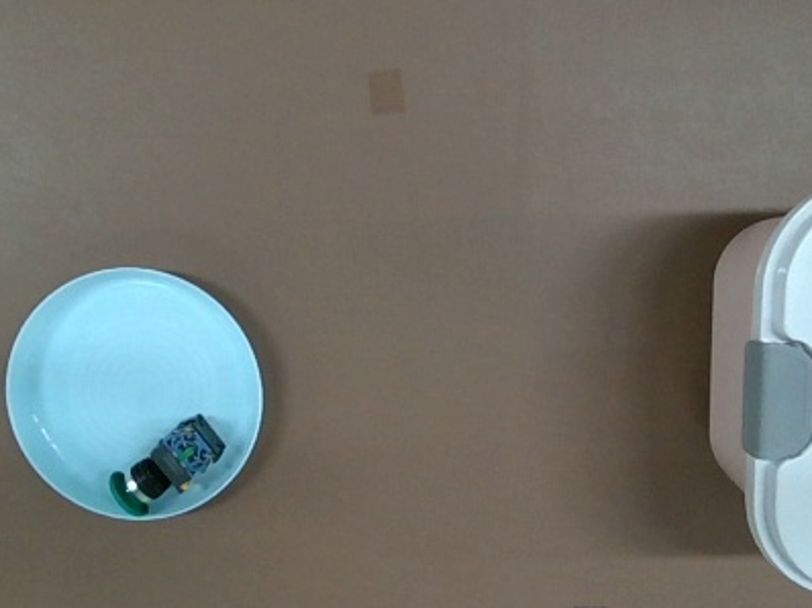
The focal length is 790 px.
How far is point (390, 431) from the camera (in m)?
0.588
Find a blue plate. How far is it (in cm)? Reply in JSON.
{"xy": [127, 353], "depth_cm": 58.2}
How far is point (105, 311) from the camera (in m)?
0.578
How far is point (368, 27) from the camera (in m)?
0.552
